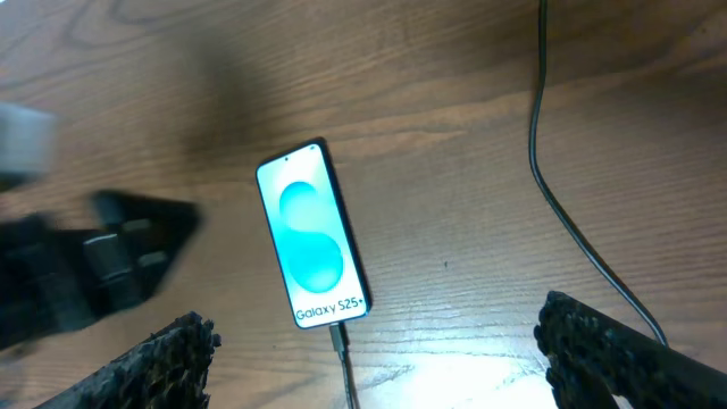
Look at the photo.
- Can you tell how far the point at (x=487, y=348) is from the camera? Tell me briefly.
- The point at (x=487, y=348) is at a depth of 285 mm.
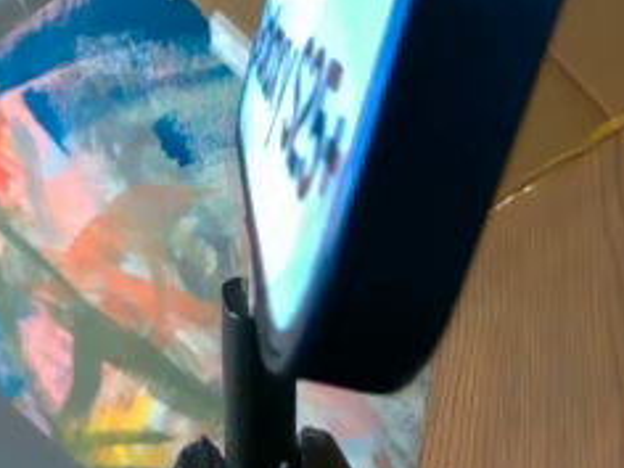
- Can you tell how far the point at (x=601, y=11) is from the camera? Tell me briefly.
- The point at (x=601, y=11) is at a depth of 747 mm.
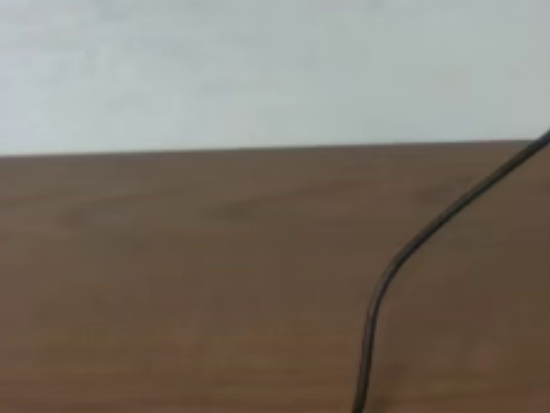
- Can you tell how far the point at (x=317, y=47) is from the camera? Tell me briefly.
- The point at (x=317, y=47) is at a depth of 601 mm.
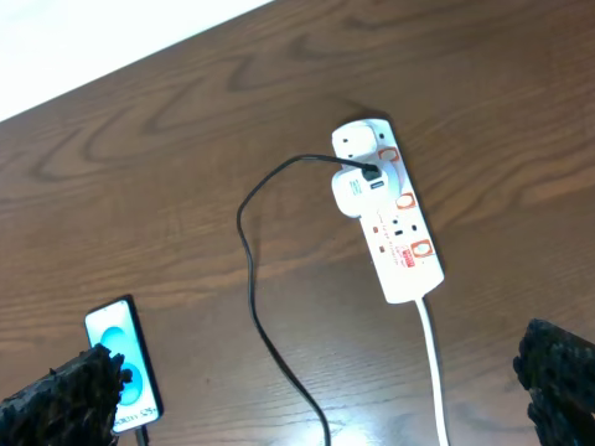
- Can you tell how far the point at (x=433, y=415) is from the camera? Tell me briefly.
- The point at (x=433, y=415) is at a depth of 425 mm.
